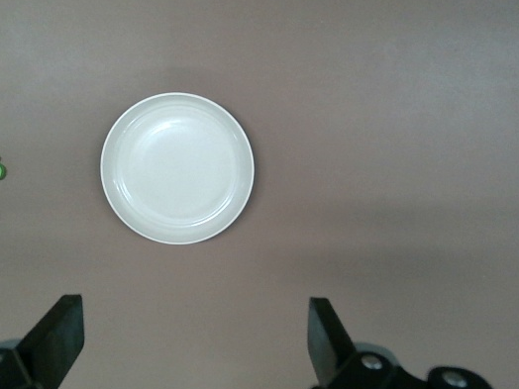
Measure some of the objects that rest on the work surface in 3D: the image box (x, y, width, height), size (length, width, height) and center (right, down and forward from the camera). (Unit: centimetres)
1. white plate: [101, 93, 154, 151], [19.5, 19.5, 2.0], [-10.8, -3.3, 50.2] cm

